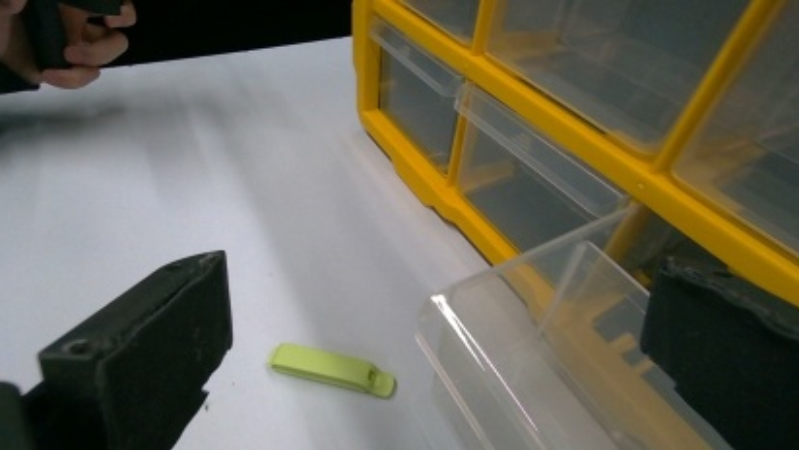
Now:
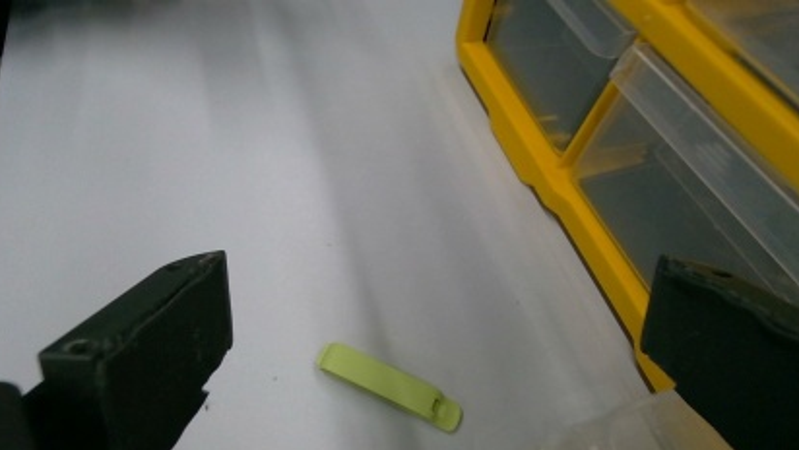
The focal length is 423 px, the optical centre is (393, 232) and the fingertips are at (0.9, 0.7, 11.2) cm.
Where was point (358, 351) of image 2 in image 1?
[302, 346]
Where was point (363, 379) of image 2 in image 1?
[308, 365]
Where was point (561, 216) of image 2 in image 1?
[457, 222]
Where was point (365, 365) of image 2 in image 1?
[309, 355]
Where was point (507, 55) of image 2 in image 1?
[398, 116]
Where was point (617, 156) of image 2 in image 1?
[491, 171]
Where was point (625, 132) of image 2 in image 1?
[490, 153]
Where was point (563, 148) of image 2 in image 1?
[447, 171]
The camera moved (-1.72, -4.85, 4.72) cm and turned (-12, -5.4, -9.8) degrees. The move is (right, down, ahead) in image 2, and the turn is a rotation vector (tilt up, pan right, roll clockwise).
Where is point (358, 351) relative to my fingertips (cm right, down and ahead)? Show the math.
Same point in image 1: (302, 346)
Lens distortion: small
Without the rotation = (302, 346) rotated by (12, 5.4, 9.8) degrees = (335, 241)
Disparity in y = 241 - 351 = -110 px
Pixels from centre = 241 - 232 = 9 px
Depth = (focal length * move down - pixels from centre * move ahead) / disparity = (423 * (-4.85) - 9 * 4.72) / (-110) = (-2051.55 - 42.48) / (-110) = -2094.03 / (-110) = 19.0 cm
Right of the camera = (x - centre x) * depth / focal length = (358 - 393) * 19.0 / 423 = -1.6 cm
Down from the camera = (y - centre y) * depth / focal length = (351 - 232) * 19.0 / 423 = 5.3 cm
From the fingertips = (right, down, depth) - fingertips = (-1.6, 5.3, 19.0) - (0.9, 0.7, 11.2) = (-2.5, 4.6, 7.8) cm
Is that point where the fingertips would close? no
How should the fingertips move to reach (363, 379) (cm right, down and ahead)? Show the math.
Same point in image 1: (308, 365)
Lens distortion: small
Without the rotation = (308, 365) rotated by (12, 5.4, 9.8) degrees = (338, 259)
Disparity in y = 259 - 379 = -120 px
Pixels from centre = 259 - 232 = 27 px
Depth = (focal length * move down - pixels from centre * move ahead) / disparity = (423 * (-4.85) - 27 * 4.72) / (-120) = (-2051.55 - 127.44) / (-120) = -2178.99 / (-120) = 18.2 cm
Right of the camera = (x - centre x) * depth / focal length = (363 - 393) * 18.2 / 423 = -1.3 cm
Down from the camera = (y - centre y) * depth / focal length = (379 - 232) * 18.2 / 423 = 6.3 cm
From the fingertips = (right, down, depth) - fingertips = (-1.3, 6.3, 18.2) - (0.9, 0.7, 11.2) = (-2.2, 5.6, 7.0) cm
Is that point where the fingertips would close? no
